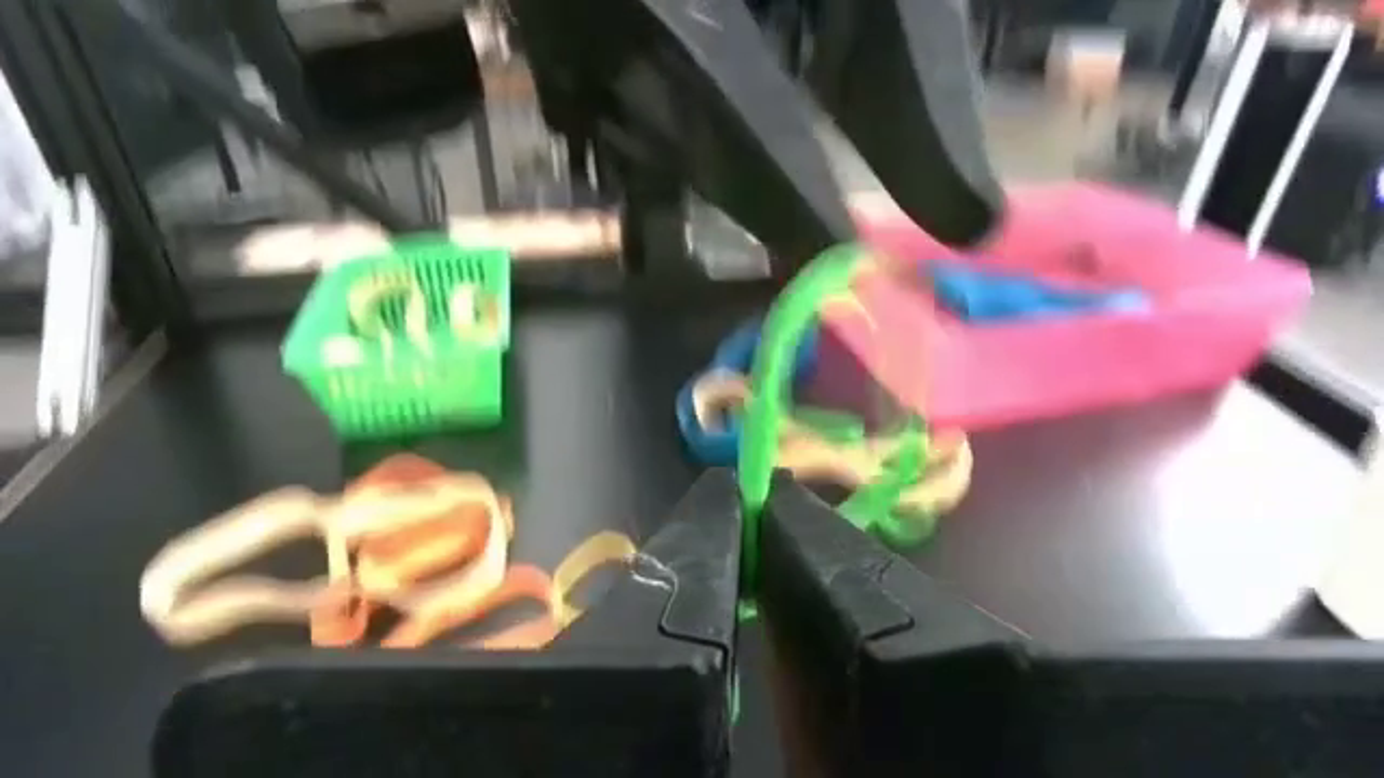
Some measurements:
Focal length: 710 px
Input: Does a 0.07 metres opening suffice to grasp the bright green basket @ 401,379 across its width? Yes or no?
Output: no
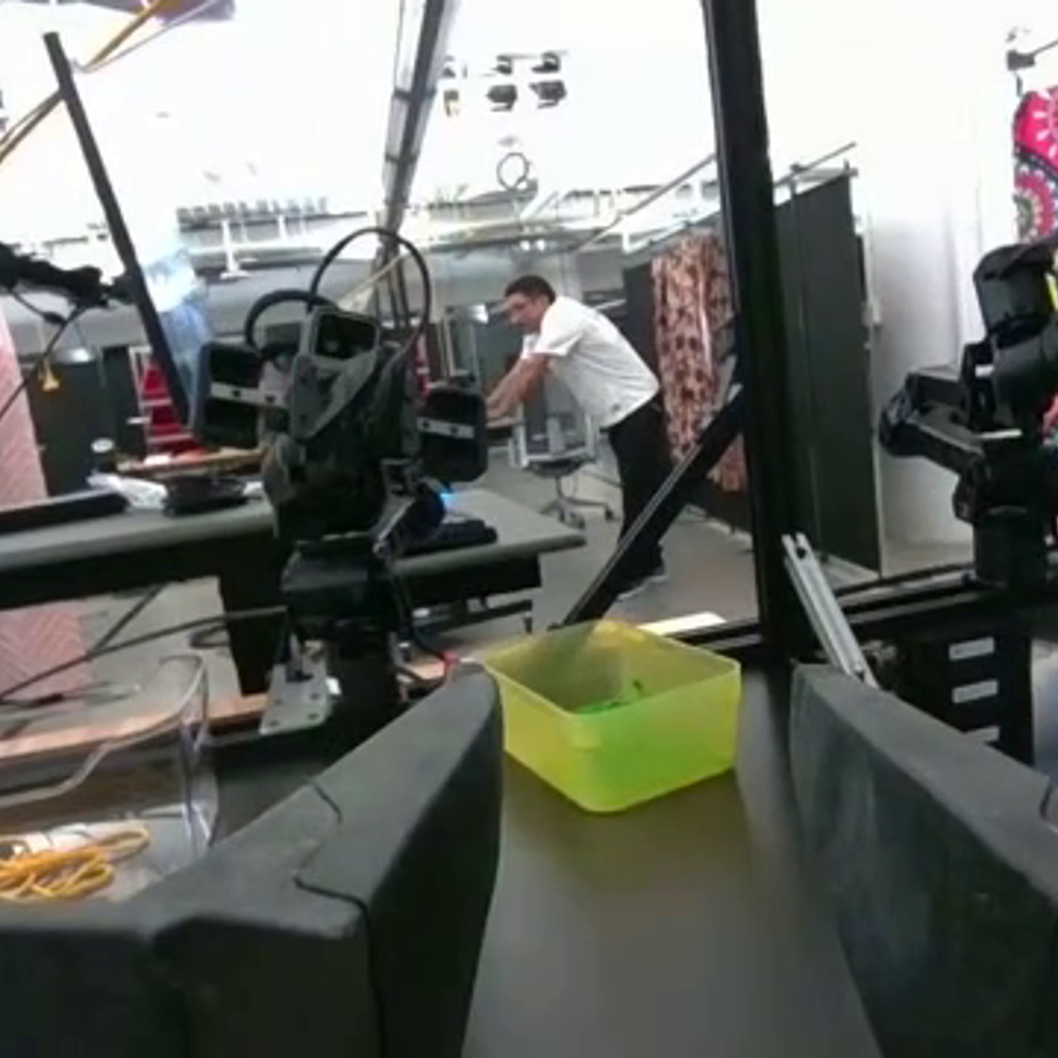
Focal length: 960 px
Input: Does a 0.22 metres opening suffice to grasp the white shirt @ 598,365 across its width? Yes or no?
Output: no
